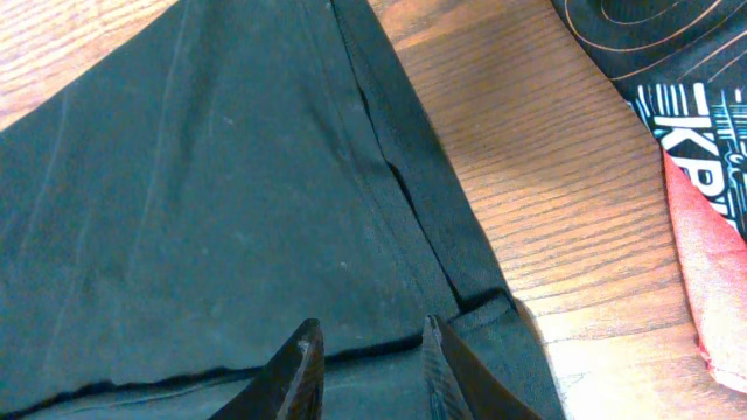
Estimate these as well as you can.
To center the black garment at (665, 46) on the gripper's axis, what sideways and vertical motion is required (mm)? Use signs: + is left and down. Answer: -118, -68
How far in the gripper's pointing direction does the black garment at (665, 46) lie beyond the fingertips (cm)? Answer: 9.3
